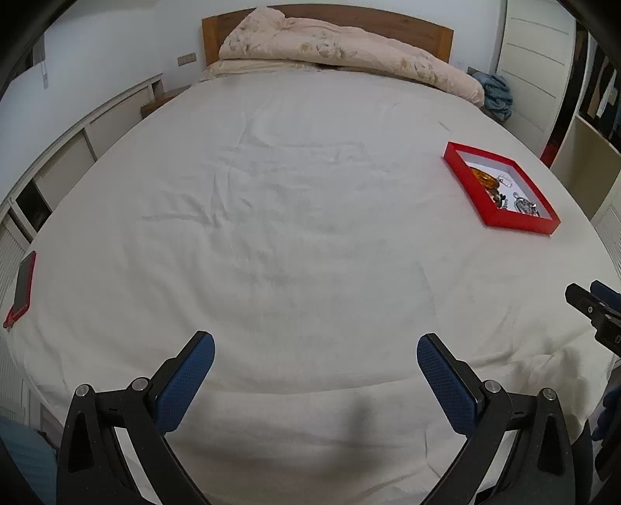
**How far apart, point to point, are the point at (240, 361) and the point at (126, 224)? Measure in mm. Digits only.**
290

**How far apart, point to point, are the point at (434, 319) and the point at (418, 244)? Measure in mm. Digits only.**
95

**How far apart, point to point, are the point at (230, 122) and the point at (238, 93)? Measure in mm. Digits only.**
369

